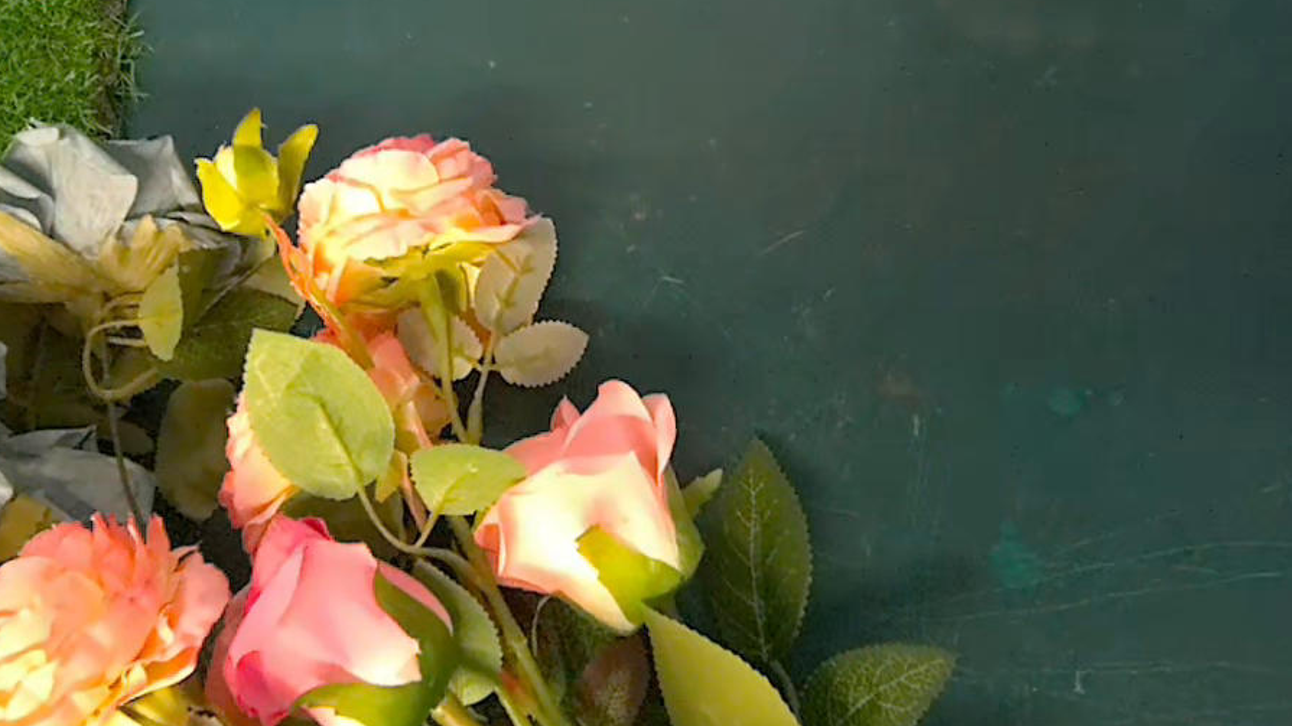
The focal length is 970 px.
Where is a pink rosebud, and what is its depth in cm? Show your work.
Location: (599, 461)
Edge pixels: (561, 596), (636, 393)
Span in the image = sqrt((636 - 561)^2 + (596 - 393)^2) = 216 px
Real span ≈ 5.6 cm
Distance = focal length * real span / span in the image = 970 * 5.6 / 216 = 25.1 cm
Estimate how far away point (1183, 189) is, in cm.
28.7
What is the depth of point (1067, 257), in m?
0.290
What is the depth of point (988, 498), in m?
0.280
